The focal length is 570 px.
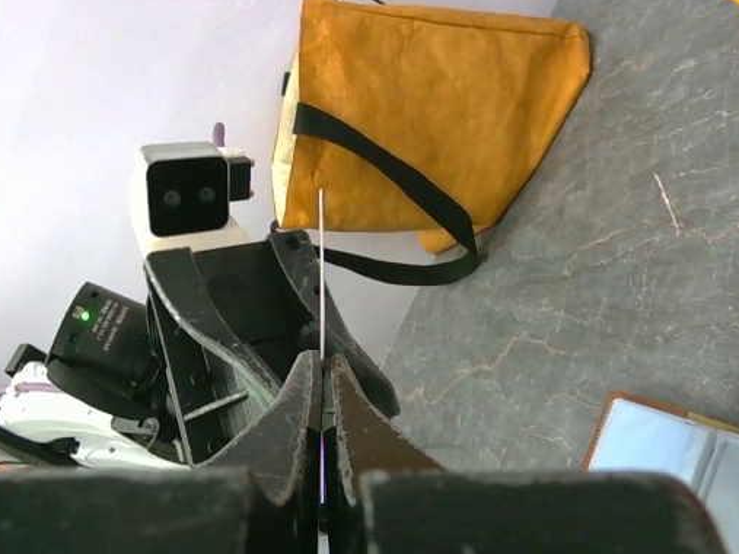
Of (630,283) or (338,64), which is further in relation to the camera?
(338,64)

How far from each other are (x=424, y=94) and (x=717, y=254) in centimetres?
33.3

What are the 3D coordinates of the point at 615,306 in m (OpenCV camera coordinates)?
(0.176, 0.022, 0.421)

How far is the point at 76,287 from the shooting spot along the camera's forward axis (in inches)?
30.09

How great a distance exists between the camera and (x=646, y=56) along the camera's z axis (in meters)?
0.519

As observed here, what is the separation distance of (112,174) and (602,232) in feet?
1.987

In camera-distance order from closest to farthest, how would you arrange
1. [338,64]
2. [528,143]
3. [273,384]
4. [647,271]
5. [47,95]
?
[273,384], [647,271], [338,64], [528,143], [47,95]

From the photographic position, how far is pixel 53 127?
71.4 cm

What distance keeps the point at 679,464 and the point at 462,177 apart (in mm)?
375

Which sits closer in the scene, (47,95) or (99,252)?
(47,95)

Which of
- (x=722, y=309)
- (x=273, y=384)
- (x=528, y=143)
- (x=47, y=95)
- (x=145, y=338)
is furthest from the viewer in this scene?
(x=47, y=95)

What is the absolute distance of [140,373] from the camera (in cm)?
31.0

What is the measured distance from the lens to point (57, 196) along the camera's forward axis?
28.93 inches

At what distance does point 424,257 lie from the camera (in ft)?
2.705

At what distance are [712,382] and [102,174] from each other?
71.4 centimetres

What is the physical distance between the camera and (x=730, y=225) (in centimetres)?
36.1

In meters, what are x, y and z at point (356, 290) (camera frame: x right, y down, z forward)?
(-0.020, 0.020, 0.827)

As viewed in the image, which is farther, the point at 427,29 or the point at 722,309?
the point at 427,29

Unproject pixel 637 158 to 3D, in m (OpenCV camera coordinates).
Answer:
(0.213, -0.094, 0.471)

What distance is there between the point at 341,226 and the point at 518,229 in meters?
0.185

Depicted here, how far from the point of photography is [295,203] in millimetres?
594

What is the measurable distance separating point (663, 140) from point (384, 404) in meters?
0.360

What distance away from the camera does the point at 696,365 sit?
13.39 inches
